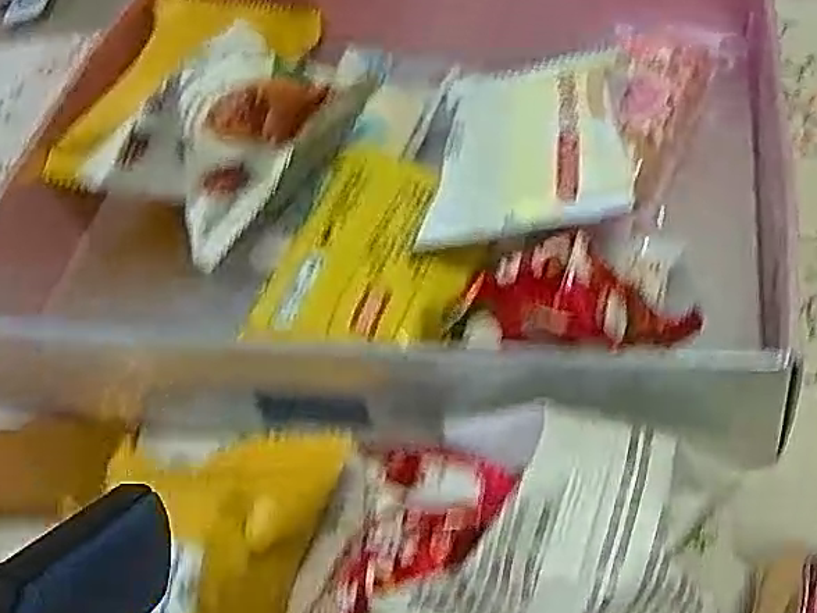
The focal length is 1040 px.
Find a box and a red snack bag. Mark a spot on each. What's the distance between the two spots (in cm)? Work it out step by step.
Box: pixel (97, 338), depth: about 26.5 cm
Red snack bag: pixel (553, 288), depth: about 25.5 cm
Difference across the image: about 12.4 cm
Depth difference = 26.5 - 25.5 = 1.0 cm
Straight-line distance = sqrt(difference across the image^2 + depth difference^2) = sqrt(12.4^2 + 1.0^2) = 12.4 cm
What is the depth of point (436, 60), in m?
0.406
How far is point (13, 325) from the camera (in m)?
0.273
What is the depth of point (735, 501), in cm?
26.3
